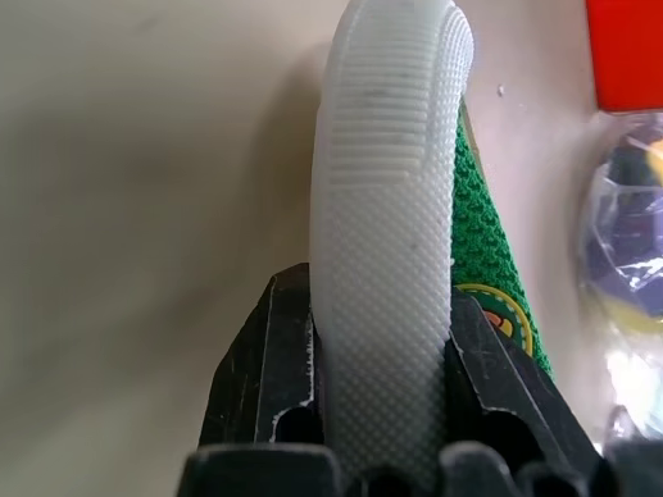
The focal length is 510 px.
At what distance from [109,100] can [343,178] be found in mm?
52

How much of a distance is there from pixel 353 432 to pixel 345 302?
0.017 m

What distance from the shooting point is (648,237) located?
0.302m

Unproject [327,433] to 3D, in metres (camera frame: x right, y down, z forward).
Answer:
(-0.001, 0.025, 0.066)

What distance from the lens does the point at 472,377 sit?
62mm

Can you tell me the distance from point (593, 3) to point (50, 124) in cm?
32.5

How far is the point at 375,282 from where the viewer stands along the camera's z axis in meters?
0.066

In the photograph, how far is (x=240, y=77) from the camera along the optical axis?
4.38 inches

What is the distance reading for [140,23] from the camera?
0.096 meters

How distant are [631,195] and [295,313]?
0.307m

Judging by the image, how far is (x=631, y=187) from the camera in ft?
1.023

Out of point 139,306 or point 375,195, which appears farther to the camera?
point 139,306

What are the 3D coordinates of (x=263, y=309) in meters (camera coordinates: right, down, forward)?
(-0.010, 0.009, 0.074)

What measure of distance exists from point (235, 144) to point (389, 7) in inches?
1.82

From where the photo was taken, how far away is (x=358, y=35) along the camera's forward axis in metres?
0.077

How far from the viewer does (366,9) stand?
0.263 feet

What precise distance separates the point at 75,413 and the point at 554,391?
0.265ft

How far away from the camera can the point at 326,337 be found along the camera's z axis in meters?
0.067

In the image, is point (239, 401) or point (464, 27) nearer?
point (239, 401)

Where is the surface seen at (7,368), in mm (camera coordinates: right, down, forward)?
(-55, 20, 83)

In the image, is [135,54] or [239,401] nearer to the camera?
[239,401]
